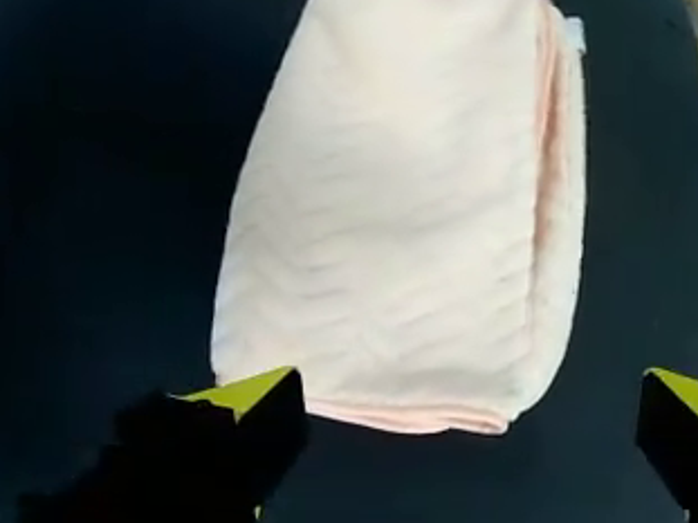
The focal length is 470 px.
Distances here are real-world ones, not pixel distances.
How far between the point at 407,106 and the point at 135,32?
216 mm

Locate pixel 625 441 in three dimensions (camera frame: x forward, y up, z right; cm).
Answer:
(25.5, -12.4, 17.1)

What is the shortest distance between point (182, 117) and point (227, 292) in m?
0.12

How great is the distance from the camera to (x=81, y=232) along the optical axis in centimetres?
27.0

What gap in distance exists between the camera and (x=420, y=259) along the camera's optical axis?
10.53 inches

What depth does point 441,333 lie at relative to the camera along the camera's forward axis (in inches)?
10.09

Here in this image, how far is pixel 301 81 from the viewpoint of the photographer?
0.935 ft

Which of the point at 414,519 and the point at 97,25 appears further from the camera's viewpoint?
the point at 97,25

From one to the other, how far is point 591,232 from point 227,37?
0.28 m

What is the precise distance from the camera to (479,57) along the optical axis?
0.28 metres

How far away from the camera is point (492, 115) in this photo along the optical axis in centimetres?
28.3

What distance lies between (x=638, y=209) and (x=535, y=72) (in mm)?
123

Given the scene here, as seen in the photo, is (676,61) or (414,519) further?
(676,61)

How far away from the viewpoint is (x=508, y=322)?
0.864ft

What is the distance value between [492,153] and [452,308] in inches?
3.99

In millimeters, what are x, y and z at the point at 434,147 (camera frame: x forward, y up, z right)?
(281, 70, 51)

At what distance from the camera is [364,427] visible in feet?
0.84

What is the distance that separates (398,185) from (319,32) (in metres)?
0.12

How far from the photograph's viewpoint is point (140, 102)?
0.949 feet

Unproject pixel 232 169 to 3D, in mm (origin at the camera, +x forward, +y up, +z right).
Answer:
(282, 54, -73)
